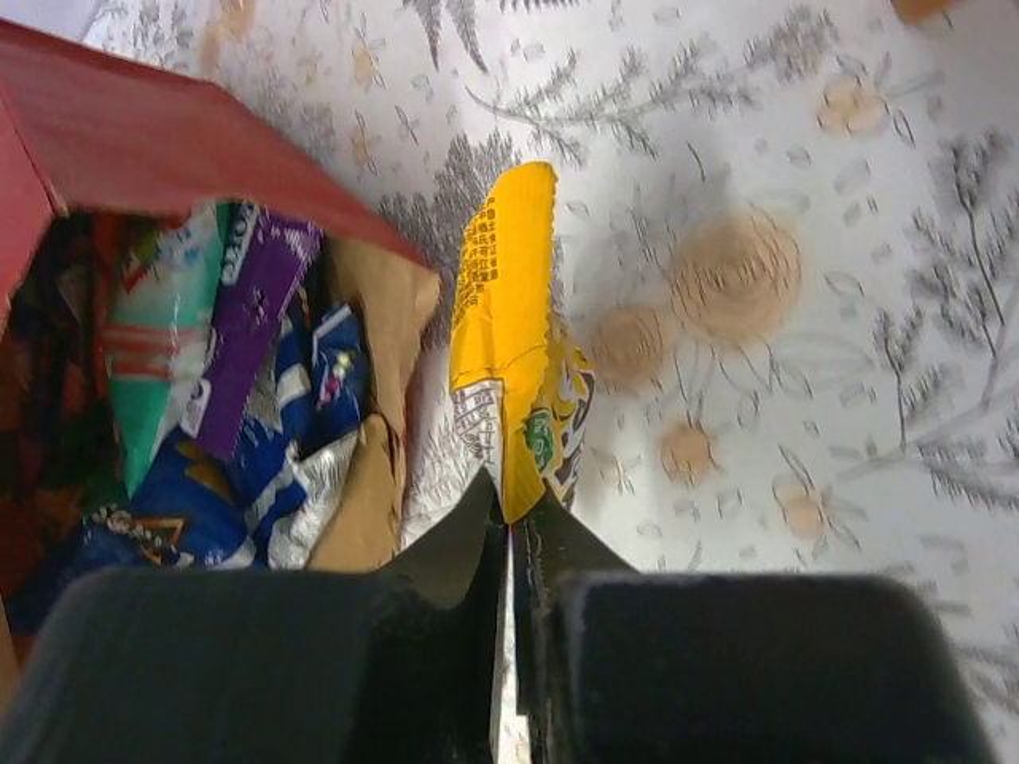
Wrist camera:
nearer to lens (the teal packet at x=156, y=330 / the yellow packet at x=521, y=381) - The yellow packet.
the teal packet at x=156, y=330 max extent - 112mm.
the teal packet at x=156, y=330_width - 41mm.
the teal packet at x=156, y=330 / the yellow packet at x=521, y=381 distance - 205mm.
